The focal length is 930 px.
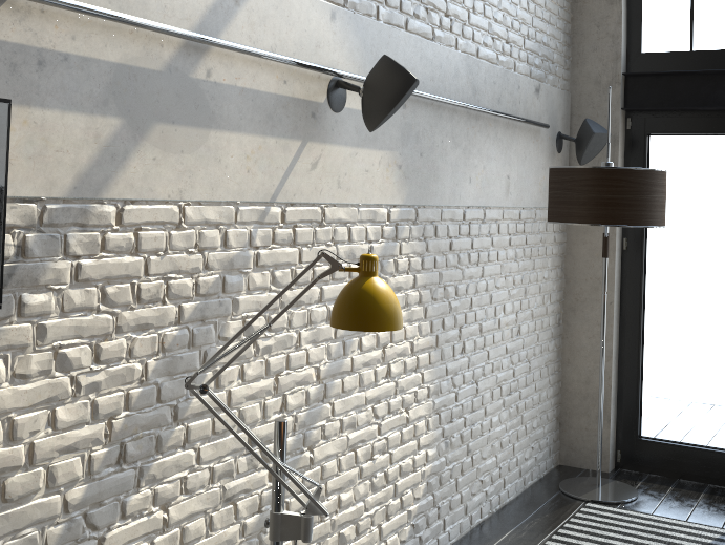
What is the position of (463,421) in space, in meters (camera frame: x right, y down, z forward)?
(0.53, 0.77, 4.93)

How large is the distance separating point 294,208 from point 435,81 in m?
1.31

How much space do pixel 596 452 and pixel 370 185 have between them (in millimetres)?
3201

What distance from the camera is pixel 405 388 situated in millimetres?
4319

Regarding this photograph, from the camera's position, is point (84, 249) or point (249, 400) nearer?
point (84, 249)

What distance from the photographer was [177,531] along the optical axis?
9.88 feet

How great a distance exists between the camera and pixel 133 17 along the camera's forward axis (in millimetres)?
2565

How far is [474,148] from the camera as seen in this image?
4835 millimetres

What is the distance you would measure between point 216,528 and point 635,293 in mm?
3855

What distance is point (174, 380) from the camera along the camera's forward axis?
2.94 m

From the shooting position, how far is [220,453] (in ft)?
10.4

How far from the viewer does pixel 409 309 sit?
4.32 meters

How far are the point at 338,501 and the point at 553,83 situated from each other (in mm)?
3211

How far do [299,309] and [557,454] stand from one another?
11.2ft

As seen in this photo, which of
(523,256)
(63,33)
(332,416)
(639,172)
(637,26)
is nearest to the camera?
(63,33)

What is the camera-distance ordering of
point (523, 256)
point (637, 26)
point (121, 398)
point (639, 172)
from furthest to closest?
point (637, 26) → point (523, 256) → point (639, 172) → point (121, 398)

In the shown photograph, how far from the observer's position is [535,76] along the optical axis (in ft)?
18.3

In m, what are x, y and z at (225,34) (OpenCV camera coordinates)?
(-0.45, -0.78, 3.00)

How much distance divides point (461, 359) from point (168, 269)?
2.32 meters

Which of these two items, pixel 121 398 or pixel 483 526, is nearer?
pixel 121 398

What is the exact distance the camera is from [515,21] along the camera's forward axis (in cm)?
523

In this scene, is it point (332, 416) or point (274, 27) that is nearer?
point (274, 27)

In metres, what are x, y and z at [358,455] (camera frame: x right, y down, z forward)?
(-0.02, 0.76, 3.98)
